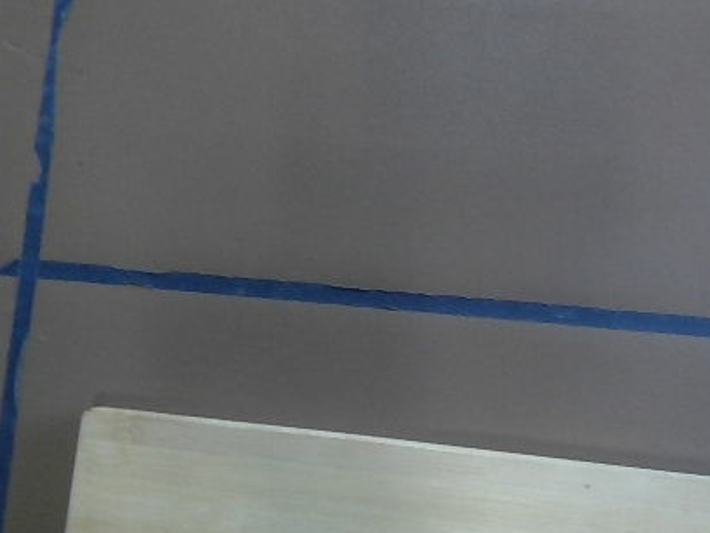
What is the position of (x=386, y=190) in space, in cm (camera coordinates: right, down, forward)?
(1.7, -4.0, 42.5)

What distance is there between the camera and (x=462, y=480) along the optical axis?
38.8cm

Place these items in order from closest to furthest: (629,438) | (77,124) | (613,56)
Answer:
(629,438) < (613,56) < (77,124)

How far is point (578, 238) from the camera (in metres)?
0.41

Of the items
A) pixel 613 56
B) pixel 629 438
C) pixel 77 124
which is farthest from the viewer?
pixel 77 124

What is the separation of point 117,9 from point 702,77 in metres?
0.31

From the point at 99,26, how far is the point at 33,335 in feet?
0.56

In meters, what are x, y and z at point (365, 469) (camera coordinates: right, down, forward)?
(0.005, 0.101, 0.395)

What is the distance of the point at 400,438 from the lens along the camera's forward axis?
0.41m

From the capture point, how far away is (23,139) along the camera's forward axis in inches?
17.84

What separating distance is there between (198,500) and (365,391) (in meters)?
0.10

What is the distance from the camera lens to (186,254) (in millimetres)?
434

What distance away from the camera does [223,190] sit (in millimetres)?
436

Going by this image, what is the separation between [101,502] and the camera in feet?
1.34

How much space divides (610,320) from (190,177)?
23.3 centimetres

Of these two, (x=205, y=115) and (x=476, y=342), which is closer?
(x=476, y=342)

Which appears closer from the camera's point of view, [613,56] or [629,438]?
[629,438]

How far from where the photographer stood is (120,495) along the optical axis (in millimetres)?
407

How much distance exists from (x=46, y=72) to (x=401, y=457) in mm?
281

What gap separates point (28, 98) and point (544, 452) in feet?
1.09

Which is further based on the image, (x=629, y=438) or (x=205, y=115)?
(x=205, y=115)

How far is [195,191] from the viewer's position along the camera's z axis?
17.23 inches

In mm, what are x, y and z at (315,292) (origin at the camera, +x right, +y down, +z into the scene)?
(-21, 14, 423)
